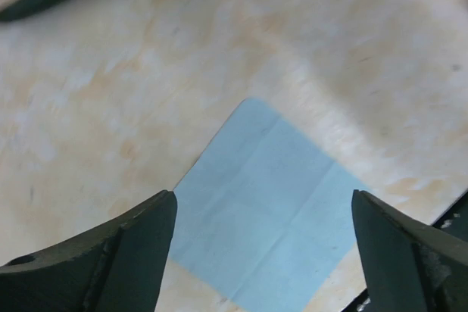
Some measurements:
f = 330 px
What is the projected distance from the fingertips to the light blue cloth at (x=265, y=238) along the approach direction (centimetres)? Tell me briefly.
Still 3.4 cm.
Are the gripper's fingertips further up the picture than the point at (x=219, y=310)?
Yes.
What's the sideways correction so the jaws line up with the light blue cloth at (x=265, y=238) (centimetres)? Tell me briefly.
0.2 cm right.
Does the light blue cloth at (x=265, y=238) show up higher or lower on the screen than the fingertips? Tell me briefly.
The light blue cloth at (x=265, y=238) is lower in the image.
